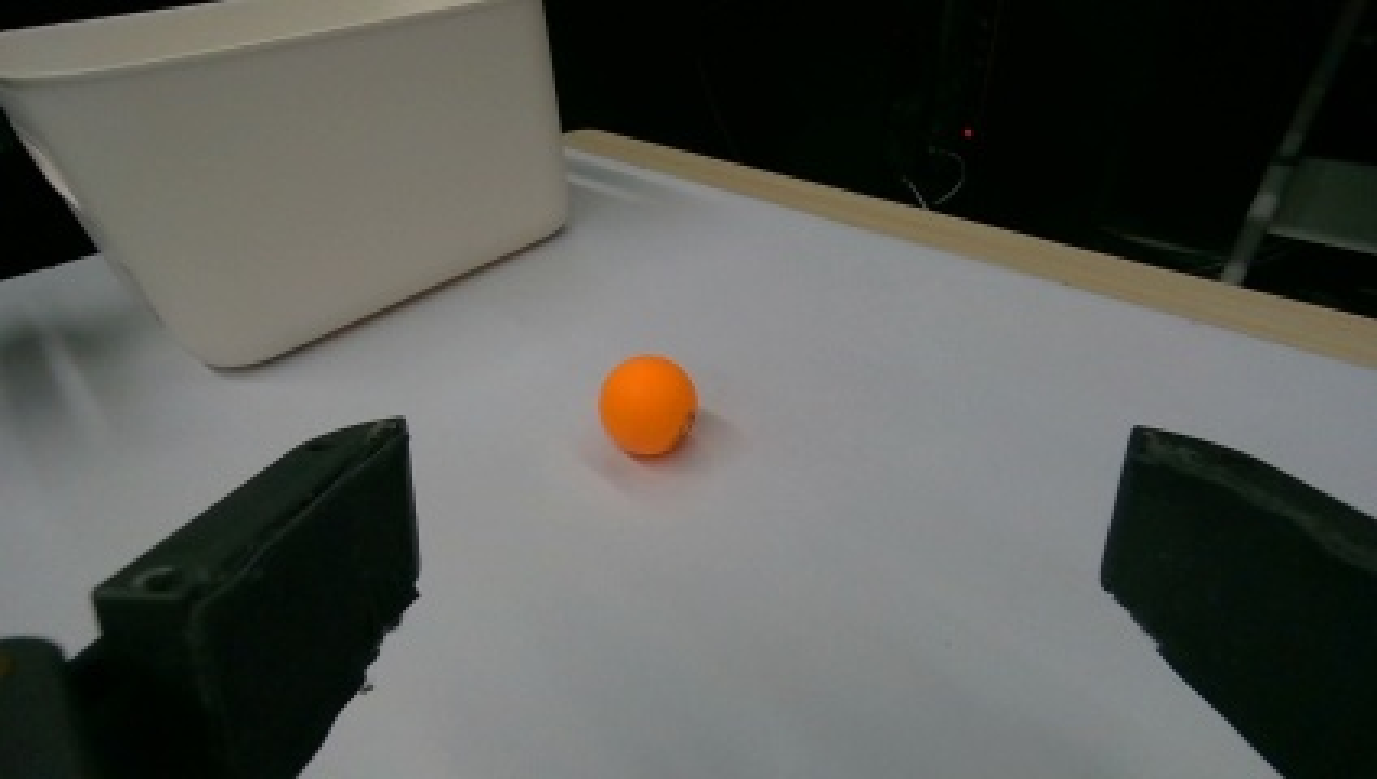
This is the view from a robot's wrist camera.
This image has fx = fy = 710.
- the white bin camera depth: 330 millimetres.
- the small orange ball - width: 38 millimetres.
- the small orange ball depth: 269 millimetres.
